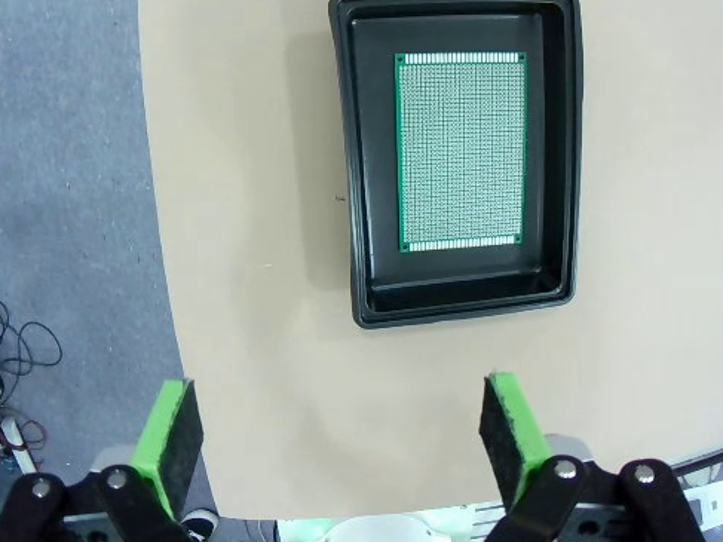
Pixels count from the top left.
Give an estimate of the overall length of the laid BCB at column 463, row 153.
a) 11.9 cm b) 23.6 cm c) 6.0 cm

a

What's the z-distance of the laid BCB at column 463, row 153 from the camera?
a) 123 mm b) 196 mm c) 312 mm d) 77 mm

c

